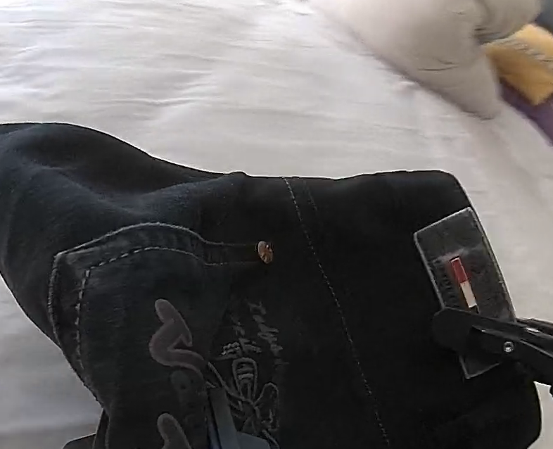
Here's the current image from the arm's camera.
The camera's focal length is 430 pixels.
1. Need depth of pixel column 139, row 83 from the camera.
Pixel column 139, row 83 sits 44.8 centimeters from the camera.
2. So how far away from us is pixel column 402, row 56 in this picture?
The camera sees pixel column 402, row 56 at a depth of 91.4 centimeters.
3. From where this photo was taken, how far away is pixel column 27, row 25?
In this image, the depth of pixel column 27, row 25 is roughly 46.9 centimeters.
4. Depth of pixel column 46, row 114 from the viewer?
The estimated depth of pixel column 46, row 114 from the camera is 34.6 centimeters.
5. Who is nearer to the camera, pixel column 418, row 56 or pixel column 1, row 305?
Of pixel column 418, row 56 and pixel column 1, row 305, the lower depth value goes to pixel column 1, row 305.
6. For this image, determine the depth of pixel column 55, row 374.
The camera sees pixel column 55, row 374 at a depth of 19.8 centimeters.
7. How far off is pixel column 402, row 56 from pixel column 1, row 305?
A straight line from pixel column 1, row 305 to pixel column 402, row 56 would be 94.6 centimeters long.
